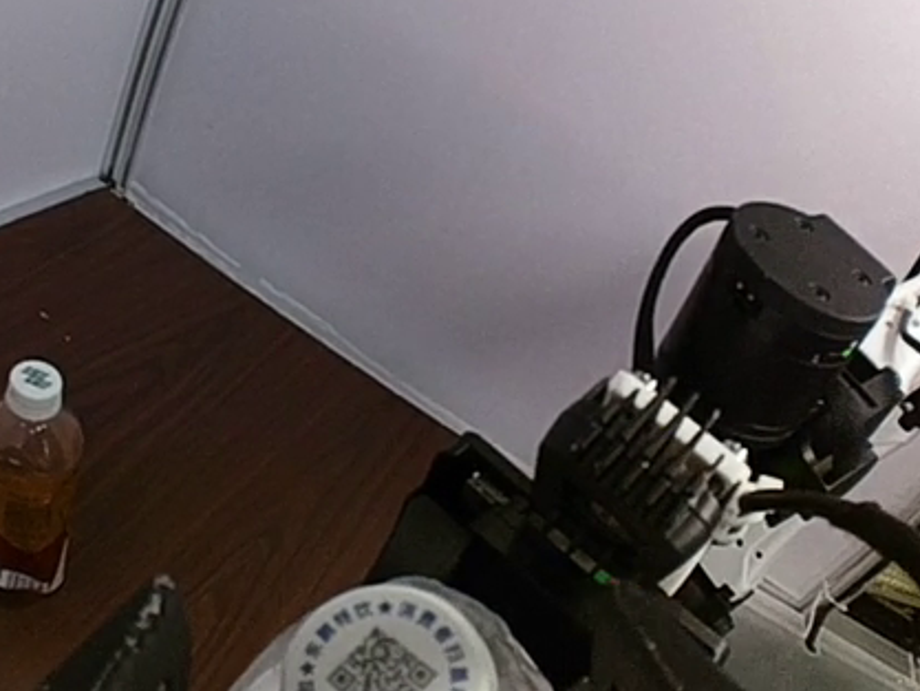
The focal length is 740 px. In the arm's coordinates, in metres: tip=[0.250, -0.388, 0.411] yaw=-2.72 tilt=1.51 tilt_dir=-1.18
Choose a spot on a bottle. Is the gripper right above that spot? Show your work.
Bottle: pixel (27, 444)
Where the gripper would land: (391, 622)
Gap right in the picture ≈ -0.114 m
Gap up in the picture ≈ 0.209 m
Picture right, in the arm's axes = (cos(yaw), sin(yaw)) = (cos(-2.72), sin(-2.72)) = (-0.912, -0.409)
Picture up, in the arm's axes = (-sin(yaw), cos(yaw)) = (0.409, -0.912)
Move = gap right · picture right + gap up · picture up = -0.114 · (-0.912, -0.409) + 0.209 · (0.409, -0.912) = (0.189, -0.144) m
New position = tip + move = (0.250, -0.388) + (0.189, -0.144) = (0.439, -0.532) m
Distance to move = √(0.189² + (-0.144)²) = 0.238 m
Lined up (within 0.02 m)? 0.238 ≥ 0.02, so no
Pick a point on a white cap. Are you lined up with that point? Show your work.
White cap: pixel (34, 389)
Where the gripper would land: (391, 622)
Gap right in the picture ≈ -0.115 m
Gap up in the picture ≈ 0.217 m
Picture right, in the arm's axes = (cos(yaw), sin(yaw)) = (cos(-2.72), sin(-2.72)) = (-0.912, -0.409)
Picture up, in the arm's axes = (-sin(yaw), cos(yaw)) = (0.409, -0.912)
Move = gap right · picture right + gap up · picture up = -0.115 · (-0.912, -0.409) + 0.217 · (0.409, -0.912) = (0.194, -0.151) m
New position = tip + move = (0.250, -0.388) + (0.194, -0.151) = (0.444, -0.539) m
Distance to move = √(0.194² + (-0.151)²) = 0.246 m
Lined up (within 0.02 m)? 0.246 ≥ 0.02, so no
